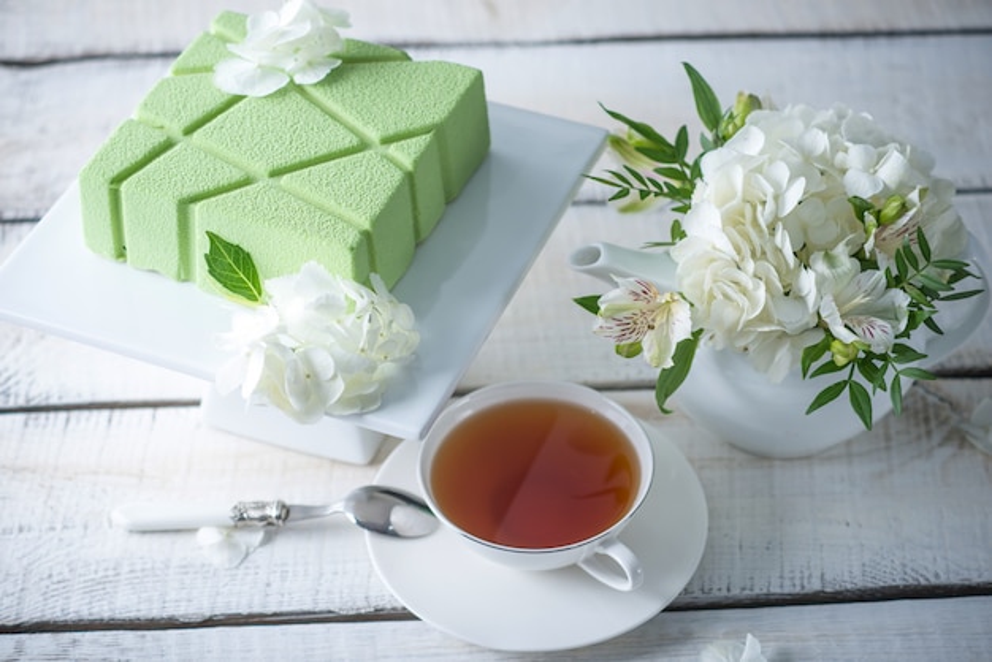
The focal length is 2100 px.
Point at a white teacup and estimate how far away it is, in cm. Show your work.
Location: (541, 477)
Edges: (428, 434), (634, 512)
Span in pixels = sqrt((634 - 428)^2 + (512 - 434)^2) = 220 px
Actual span: about 9.9 cm
Depth = focal length * actual span / span in pixels = 2100 * 9.9 / 220 = 94.5 cm
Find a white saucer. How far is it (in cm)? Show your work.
Location: (547, 594)
Edges: (392, 591), (702, 547)
Span in pixels = sqrt((702 - 392)^2 + (591 - 547)^2) = 313 px
Actual span: about 13.9 cm
Depth = focal length * actual span / span in pixels = 2100 * 13.9 / 313 = 93.3 cm
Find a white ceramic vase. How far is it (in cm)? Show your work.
Location: (759, 396)
Edges: (572, 266), (905, 387)
Span in pixels = sqrt((905 - 572)^2 + (387 - 266)^2) = 354 px
Actual span: about 16.2 cm
Depth = focal length * actual span / span in pixels = 2100 * 16.2 / 354 = 96.1 cm
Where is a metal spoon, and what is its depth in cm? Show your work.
Location: (278, 513)
Edges: (110, 517), (433, 513)
Span in pixels = sqrt((433 - 110)^2 + (517 - 513)^2) = 323 px
Actual span: about 14.9 cm
Depth = focal length * actual span / span in pixels = 2100 * 14.9 / 323 = 96.9 cm
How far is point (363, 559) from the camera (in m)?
0.966
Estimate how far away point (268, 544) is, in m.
0.973
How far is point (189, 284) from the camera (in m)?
0.978
